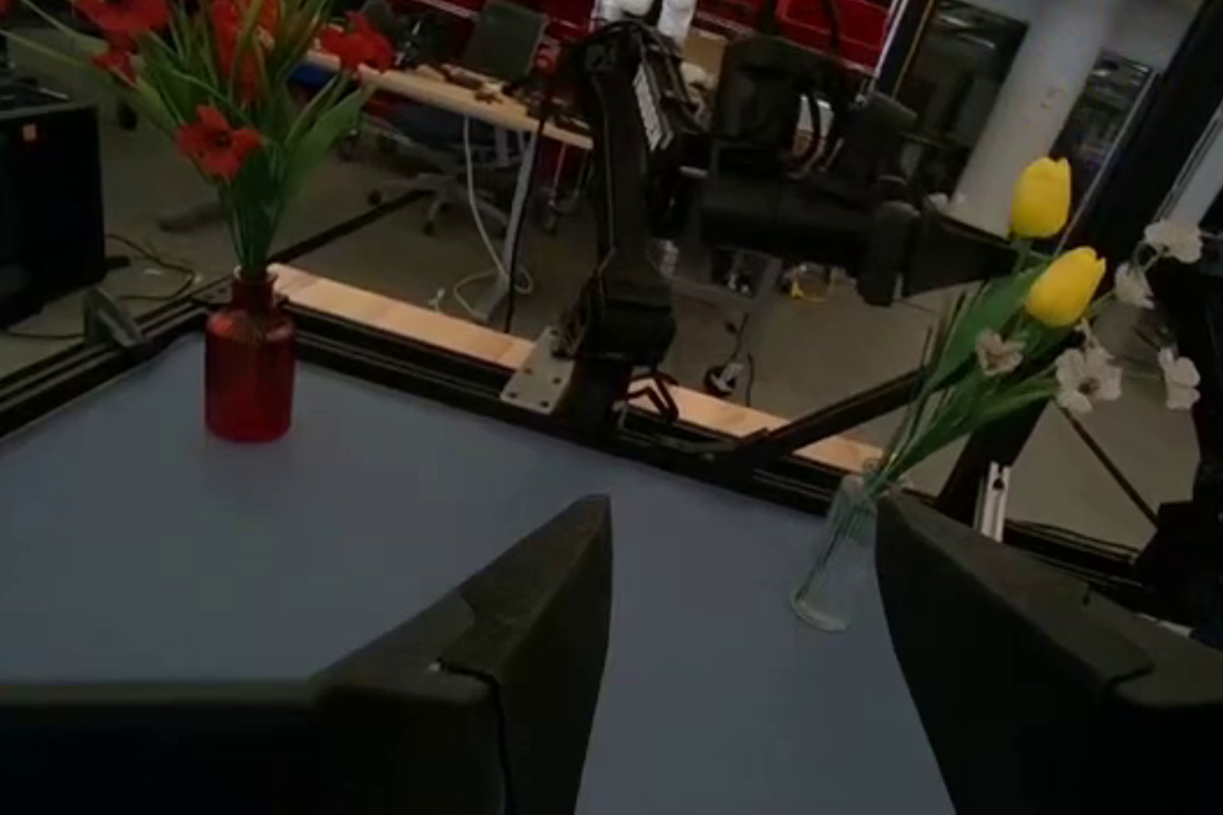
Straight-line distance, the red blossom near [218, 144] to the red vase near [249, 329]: 8 in.
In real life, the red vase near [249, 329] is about 5 in long.
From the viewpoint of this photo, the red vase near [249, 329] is 21 in away.
